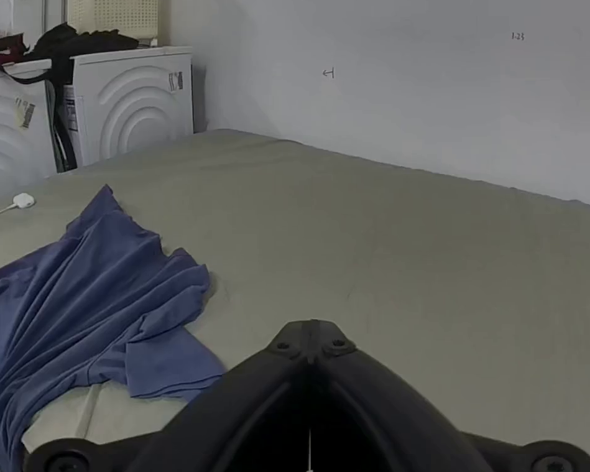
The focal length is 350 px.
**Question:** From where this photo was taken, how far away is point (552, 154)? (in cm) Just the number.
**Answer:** 90.9

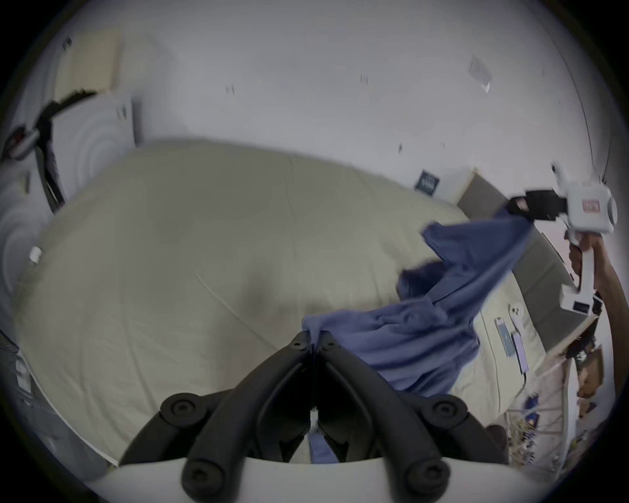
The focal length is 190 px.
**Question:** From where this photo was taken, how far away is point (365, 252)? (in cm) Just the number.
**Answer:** 48.6

